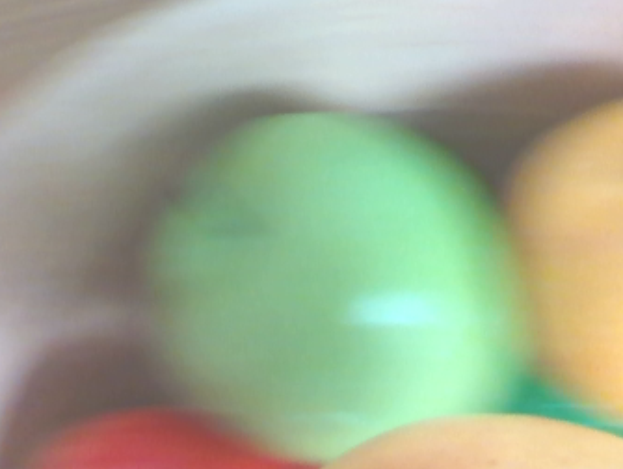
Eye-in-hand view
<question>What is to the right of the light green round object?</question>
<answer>A rounded orange object.</answer>
<question>Need depth of the green apple at x=330, y=280 from the camera. (in centimetres) Tell me briefly.</question>
<answer>Approximately 23.6 cm.</answer>
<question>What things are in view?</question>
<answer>A round green object, an orange one, part of a red one, a peach-coloured one, a bit of darker green and a pale curved surface.</answer>
<question>Can you estimate how far the point at x=26, y=151 is from the green apple at x=330, y=280 in centimetres? Tell me briefly.</question>
<answer>It comes to 8.7 cm.</answer>
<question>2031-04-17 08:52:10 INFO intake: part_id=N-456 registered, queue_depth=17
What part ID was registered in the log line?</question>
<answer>N-456</answer>
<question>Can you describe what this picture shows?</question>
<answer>A blurry close-up of a round, shiny green object surrounded by orange, red and other colourful rounded things, with a pale curved surface behind them.</answer>
